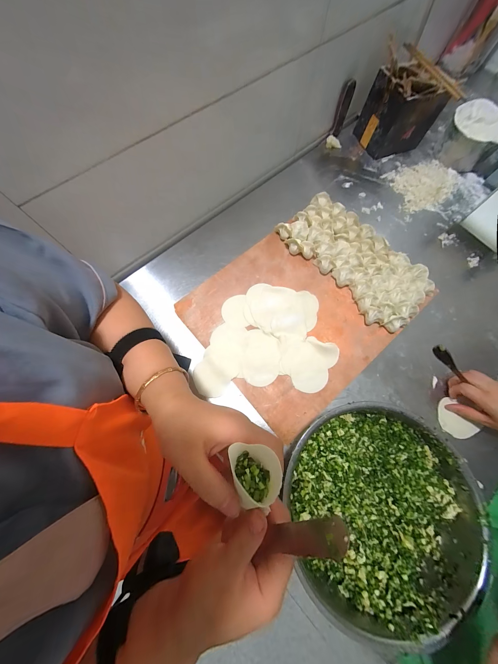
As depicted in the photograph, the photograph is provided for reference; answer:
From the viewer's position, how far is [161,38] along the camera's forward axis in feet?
0.827

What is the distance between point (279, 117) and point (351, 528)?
2.584ft

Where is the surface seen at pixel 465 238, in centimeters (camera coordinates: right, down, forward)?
(53.6, -23.3, 55.8)

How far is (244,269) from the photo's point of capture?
1.651 ft

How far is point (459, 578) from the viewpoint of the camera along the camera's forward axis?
0.308m

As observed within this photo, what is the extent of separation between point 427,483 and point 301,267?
449mm

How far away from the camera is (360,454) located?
1.313ft

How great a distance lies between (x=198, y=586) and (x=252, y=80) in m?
0.672

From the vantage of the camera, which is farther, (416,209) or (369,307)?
(416,209)

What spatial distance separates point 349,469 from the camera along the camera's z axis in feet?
1.132

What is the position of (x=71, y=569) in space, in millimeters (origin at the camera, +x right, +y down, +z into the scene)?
(-123, 164, 155)

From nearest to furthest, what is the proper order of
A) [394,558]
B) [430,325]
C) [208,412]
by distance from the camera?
1. [208,412]
2. [394,558]
3. [430,325]

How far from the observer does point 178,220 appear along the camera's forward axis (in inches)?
20.54

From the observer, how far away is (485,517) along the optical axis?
31.0cm

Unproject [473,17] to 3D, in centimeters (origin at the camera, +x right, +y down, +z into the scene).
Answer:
(66.6, -93.2, 66.6)

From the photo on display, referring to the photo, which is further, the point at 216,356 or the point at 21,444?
the point at 216,356

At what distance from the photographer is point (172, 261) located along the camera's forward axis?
51.4 centimetres

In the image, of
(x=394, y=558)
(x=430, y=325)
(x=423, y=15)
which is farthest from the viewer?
(x=423, y=15)

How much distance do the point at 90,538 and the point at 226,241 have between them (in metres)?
0.522

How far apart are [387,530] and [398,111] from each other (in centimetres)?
87.1

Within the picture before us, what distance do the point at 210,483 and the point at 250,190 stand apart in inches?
24.82

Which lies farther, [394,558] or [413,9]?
[413,9]

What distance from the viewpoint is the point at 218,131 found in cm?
41.6
